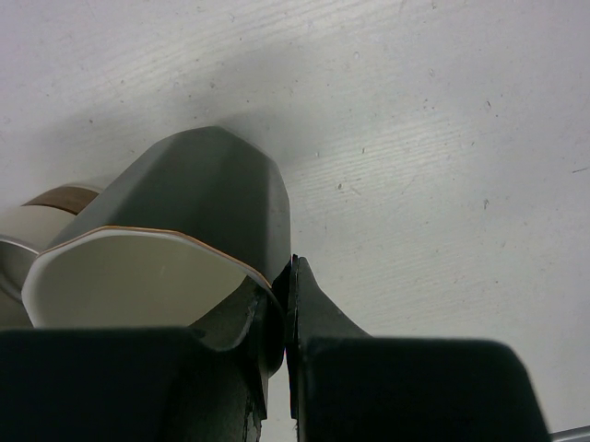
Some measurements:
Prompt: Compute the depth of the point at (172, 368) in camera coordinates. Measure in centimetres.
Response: 3.0 centimetres.

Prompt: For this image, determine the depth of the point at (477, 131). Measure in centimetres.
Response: 22.2 centimetres.

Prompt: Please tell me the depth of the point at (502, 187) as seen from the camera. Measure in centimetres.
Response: 23.9 centimetres.

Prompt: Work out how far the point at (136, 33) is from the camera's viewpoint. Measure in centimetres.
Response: 19.2 centimetres.

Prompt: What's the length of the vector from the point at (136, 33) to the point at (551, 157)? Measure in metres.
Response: 0.262 metres.

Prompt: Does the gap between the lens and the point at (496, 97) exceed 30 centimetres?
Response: No.

